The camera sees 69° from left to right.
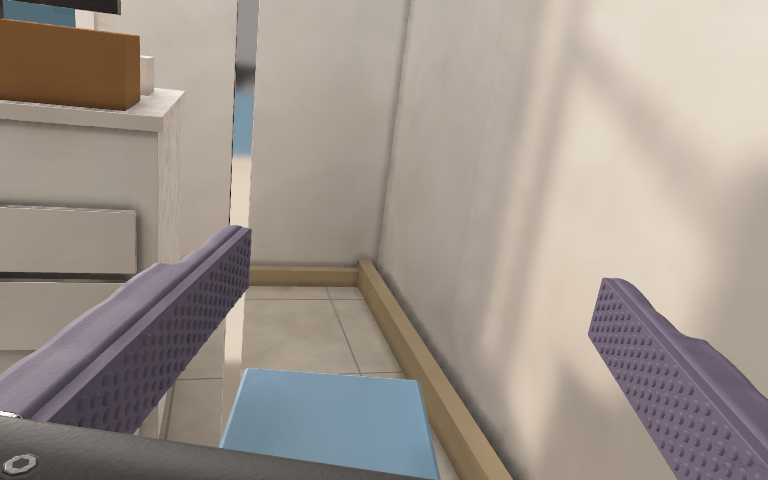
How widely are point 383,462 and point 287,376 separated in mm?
57

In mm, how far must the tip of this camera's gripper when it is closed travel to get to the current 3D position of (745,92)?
824

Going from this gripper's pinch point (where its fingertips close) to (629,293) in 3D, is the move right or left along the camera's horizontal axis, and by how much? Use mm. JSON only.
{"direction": "right", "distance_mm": 69}

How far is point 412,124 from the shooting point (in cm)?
224.2

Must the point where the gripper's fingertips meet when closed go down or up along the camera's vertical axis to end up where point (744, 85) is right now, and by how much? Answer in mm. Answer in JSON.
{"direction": "up", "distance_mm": 241}

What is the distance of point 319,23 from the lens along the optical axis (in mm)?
2260

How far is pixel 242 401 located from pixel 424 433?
6.5 centimetres

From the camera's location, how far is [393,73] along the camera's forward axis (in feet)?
7.881

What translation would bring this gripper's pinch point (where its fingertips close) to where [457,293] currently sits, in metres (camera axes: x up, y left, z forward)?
(-0.154, -0.219, 1.556)

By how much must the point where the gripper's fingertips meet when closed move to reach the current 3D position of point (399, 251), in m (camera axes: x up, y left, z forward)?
(-0.033, -0.052, 2.142)

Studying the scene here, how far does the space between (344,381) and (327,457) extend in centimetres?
4.4

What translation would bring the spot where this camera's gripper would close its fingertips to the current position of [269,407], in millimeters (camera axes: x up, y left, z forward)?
(-43, 54, -13)

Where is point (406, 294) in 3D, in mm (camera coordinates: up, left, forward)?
(-220, -91, 2242)

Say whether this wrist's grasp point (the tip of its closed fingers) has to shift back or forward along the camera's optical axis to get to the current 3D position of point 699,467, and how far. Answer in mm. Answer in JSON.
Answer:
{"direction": "back", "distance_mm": 80}

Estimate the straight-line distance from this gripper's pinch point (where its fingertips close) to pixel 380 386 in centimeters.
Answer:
4.5

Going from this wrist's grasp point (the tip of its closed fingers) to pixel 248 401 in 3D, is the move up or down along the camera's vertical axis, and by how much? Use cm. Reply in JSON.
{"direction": "down", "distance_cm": 4.1}

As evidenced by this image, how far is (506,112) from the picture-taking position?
149.5cm

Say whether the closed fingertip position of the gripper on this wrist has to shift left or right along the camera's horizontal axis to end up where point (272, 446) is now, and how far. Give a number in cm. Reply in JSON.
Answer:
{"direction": "left", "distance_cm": 4.9}

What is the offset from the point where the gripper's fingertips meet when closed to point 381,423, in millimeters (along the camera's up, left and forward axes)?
(-48, 15, -14)

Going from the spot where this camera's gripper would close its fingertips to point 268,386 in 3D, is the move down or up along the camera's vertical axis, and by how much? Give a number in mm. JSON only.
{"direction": "down", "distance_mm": 39}
